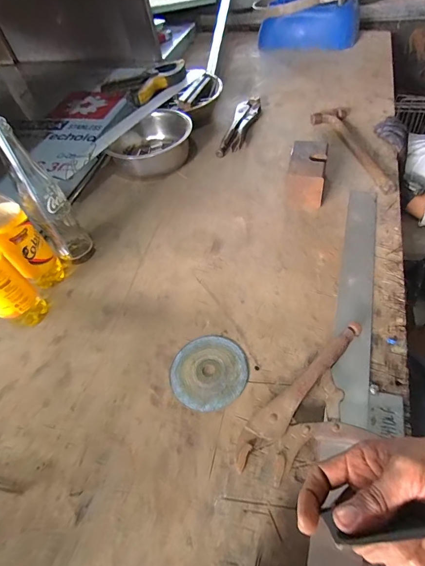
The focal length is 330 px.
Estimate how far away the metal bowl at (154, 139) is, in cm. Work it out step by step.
Edge pixels: (121, 172), (190, 118)
Real span parallel to the image plane ≈ 18.1 cm
Apparent span = √((190 − 121)² + (172 − 118)²) = 88 px
Distance from the camera = focal length × real span ÷ apparent span = 330 × 18.1 ÷ 88 = 67.9 cm
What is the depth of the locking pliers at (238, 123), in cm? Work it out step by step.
Edge pixels: (252, 97), (222, 157)
Real span parallel to the image plane ≈ 15.3 cm
Apparent span = √((252 − 222)² + (157 − 97)²) = 67 px
Distance from the camera = focal length × real span ÷ apparent span = 330 × 15.3 ÷ 67 = 75.4 cm
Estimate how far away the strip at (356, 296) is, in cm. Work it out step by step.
Edge pixels: (359, 191), (349, 424)
Real span parallel to the image plane ≈ 33.6 cm
Apparent span = √((359 − 349)² + (424 − 191)²) = 233 px
Distance from the camera = focal length × real span ÷ apparent span = 330 × 33.6 ÷ 233 = 47.6 cm
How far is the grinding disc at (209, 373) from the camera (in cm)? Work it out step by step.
Edge pixels: (169, 373), (249, 373)
Real span parallel to the image plane ≈ 10.0 cm
Apparent span = 249 − 169 = 80 px
Distance from the camera = focal length × real span ÷ apparent span = 330 × 10.0 ÷ 80 = 41.2 cm
